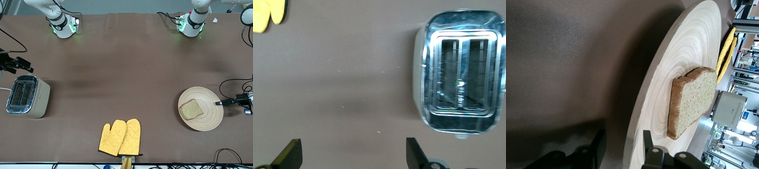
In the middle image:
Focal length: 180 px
how much do i slide the jaws over and up or down so they're lined up on the toaster at (461, 90)
Measure in mm.
right by 202, then up by 11

I need the approach-axis distance from the fingertips to the toaster at (461, 90). Measure in mm.
188

